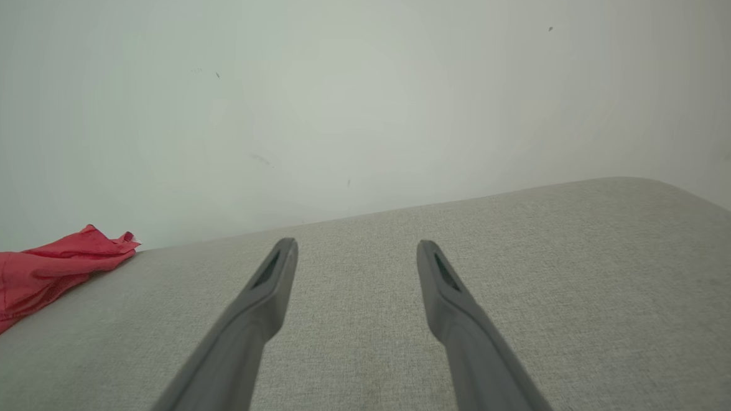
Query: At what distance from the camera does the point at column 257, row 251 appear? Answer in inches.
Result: 15.5 in
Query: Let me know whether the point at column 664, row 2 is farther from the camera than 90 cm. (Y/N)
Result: N
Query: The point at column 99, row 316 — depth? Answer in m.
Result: 0.327 m
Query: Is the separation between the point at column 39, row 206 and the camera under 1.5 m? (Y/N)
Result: Y
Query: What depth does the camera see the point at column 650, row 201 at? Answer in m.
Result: 0.345 m
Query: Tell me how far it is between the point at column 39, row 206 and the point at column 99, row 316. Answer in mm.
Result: 609 mm
